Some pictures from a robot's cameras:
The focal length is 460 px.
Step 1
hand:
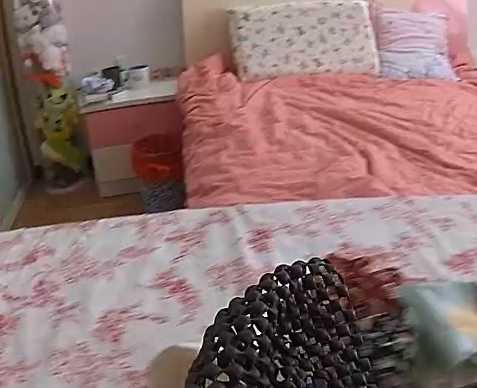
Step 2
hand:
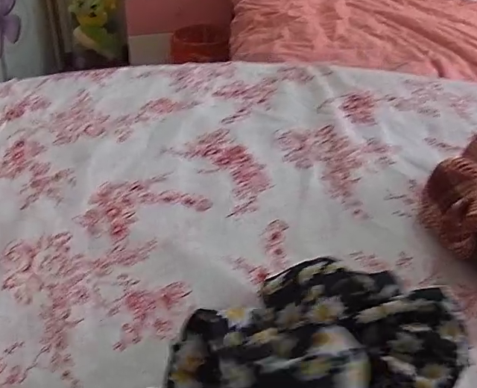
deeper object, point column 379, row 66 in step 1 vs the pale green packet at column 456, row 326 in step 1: point column 379, row 66 in step 1
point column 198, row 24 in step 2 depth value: 1.74 metres
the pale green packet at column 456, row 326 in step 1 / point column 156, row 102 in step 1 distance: 1.79 metres
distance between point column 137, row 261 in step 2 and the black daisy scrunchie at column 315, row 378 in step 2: 0.11 metres
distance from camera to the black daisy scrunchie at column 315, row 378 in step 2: 0.09 metres
